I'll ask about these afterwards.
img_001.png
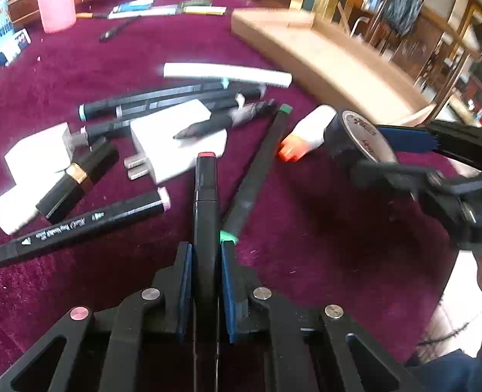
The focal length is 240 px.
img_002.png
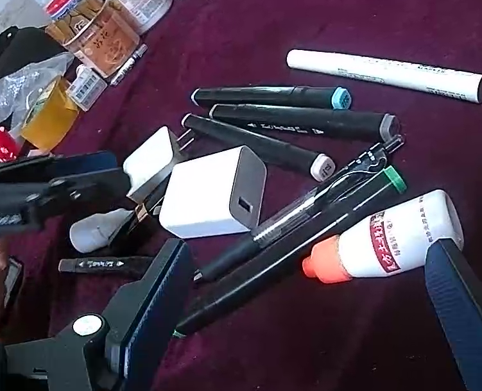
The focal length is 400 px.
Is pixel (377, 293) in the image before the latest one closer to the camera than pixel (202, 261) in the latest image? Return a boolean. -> true
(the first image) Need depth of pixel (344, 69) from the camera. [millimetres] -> about 311 mm
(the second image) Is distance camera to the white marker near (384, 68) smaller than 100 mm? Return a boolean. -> false
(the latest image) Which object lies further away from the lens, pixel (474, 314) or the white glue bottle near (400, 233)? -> the white glue bottle near (400, 233)
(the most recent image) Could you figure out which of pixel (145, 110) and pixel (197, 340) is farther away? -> pixel (145, 110)
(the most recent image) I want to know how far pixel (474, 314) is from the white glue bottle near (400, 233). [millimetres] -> about 69 mm
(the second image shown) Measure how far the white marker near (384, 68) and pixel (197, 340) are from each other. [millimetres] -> about 187 mm
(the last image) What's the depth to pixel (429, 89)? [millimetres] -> about 187 mm
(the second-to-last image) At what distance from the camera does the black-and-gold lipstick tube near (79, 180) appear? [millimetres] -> about 128 mm
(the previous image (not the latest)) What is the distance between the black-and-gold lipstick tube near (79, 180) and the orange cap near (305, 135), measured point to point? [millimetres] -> about 173 mm
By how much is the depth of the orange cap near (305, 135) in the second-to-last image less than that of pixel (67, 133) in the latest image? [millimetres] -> 323 mm
